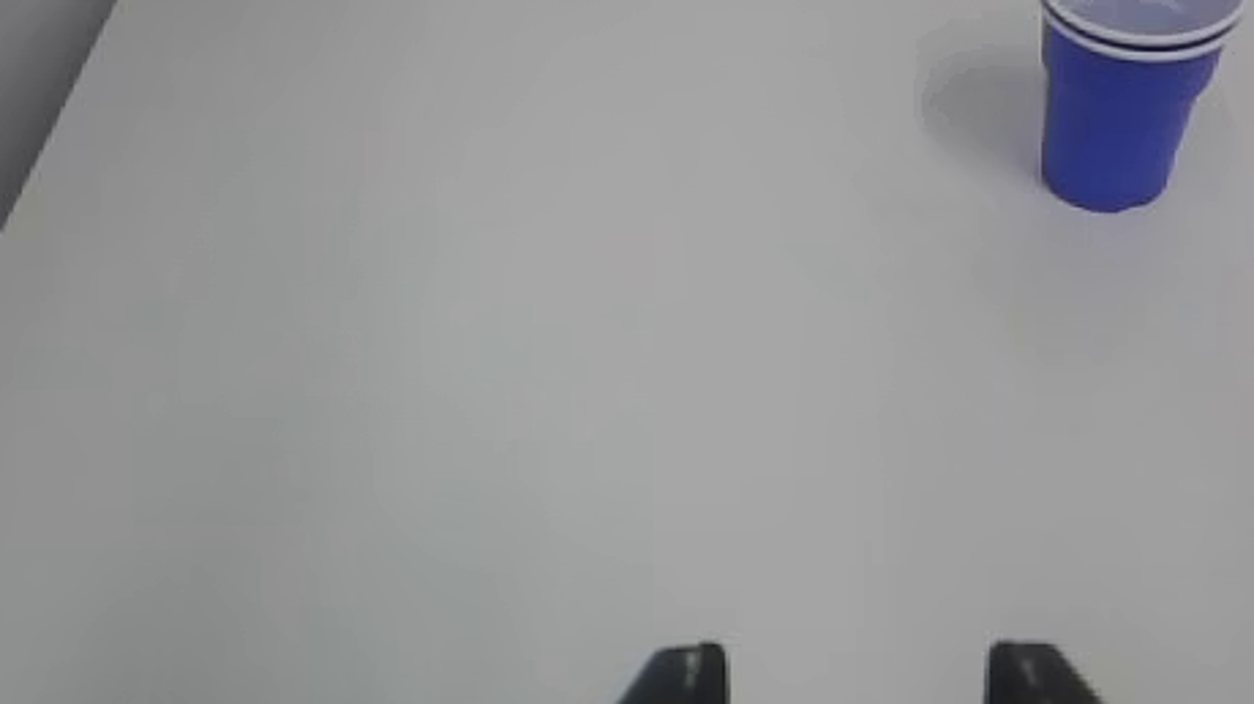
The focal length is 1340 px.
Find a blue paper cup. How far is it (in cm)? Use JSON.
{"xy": [1140, 4], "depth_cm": 51.2}
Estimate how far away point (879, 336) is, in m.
0.480
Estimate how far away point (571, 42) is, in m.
0.595
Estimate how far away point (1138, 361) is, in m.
0.473
